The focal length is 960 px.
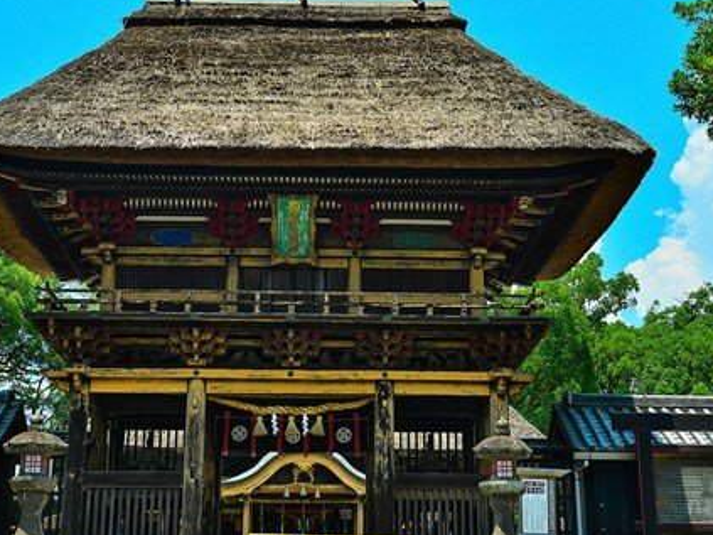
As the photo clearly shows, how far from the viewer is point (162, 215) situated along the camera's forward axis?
15323mm

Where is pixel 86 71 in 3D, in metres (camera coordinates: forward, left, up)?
(16.07, 4.56, 3.31)

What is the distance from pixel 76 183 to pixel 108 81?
6.98ft

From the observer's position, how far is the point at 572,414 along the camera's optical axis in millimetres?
18311

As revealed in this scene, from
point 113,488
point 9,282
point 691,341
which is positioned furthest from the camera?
point 691,341

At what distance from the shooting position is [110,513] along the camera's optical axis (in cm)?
1365

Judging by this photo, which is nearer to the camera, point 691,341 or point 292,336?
point 292,336

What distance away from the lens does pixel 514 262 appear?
17.9 metres

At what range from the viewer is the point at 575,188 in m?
15.3

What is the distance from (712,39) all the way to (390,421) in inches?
326

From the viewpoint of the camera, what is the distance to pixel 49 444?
473 inches

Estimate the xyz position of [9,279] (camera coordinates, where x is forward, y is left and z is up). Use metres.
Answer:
(26.23, 9.61, -0.33)

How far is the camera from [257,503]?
591 inches

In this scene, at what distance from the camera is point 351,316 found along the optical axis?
559 inches

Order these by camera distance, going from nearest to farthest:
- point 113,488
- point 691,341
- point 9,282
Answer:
point 113,488 < point 9,282 < point 691,341

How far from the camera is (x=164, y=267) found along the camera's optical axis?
50.3 feet

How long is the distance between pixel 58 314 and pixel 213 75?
4.95 m

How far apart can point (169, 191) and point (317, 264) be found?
2593 mm

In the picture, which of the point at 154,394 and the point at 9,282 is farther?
the point at 9,282

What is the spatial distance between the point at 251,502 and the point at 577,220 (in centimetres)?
729

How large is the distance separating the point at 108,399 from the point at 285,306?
3238 mm

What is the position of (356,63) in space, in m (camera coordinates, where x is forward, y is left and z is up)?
(16.89, 0.00, 3.59)

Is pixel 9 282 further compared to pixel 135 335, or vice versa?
pixel 9 282
